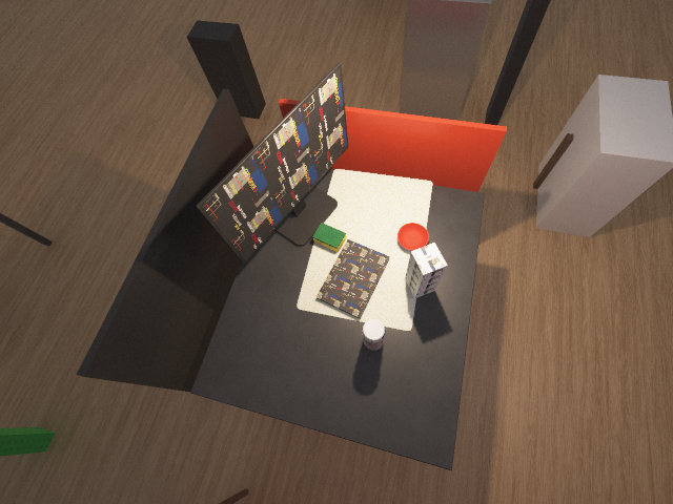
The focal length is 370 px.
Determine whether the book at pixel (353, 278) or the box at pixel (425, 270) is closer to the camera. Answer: The box.
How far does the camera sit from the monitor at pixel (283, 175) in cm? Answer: ~106.2 cm.
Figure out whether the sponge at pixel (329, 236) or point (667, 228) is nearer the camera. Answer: The sponge at pixel (329, 236).
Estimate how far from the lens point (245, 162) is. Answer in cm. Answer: ~89.4 cm.
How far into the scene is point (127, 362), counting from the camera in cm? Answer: ~94.6 cm.
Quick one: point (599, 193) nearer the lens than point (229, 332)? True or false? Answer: False.
